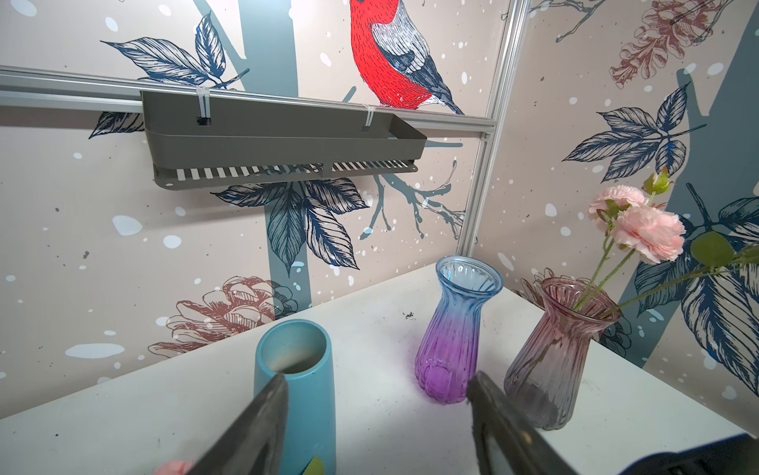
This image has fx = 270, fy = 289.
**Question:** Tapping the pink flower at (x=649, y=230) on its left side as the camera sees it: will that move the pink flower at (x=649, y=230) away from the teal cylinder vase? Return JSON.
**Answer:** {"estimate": "yes"}

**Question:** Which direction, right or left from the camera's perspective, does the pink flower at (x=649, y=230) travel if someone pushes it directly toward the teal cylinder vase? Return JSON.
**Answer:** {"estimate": "left"}

